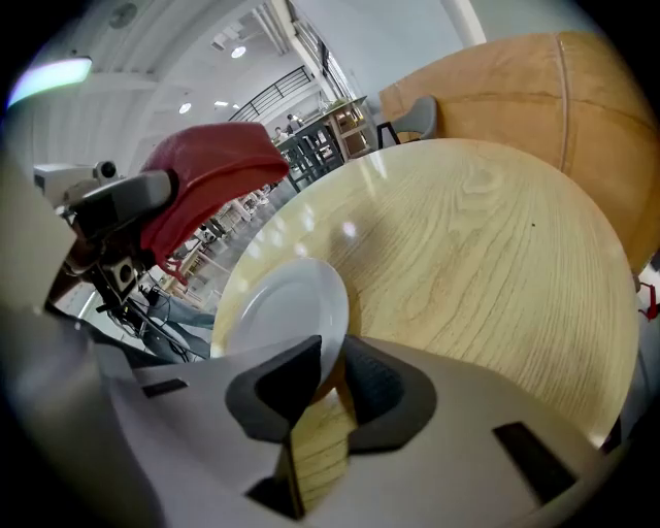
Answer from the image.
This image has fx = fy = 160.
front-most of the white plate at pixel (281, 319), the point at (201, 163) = The point at (201, 163)
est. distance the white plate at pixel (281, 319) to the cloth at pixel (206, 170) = 14 cm
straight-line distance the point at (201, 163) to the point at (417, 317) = 19 cm
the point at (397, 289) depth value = 12 cm
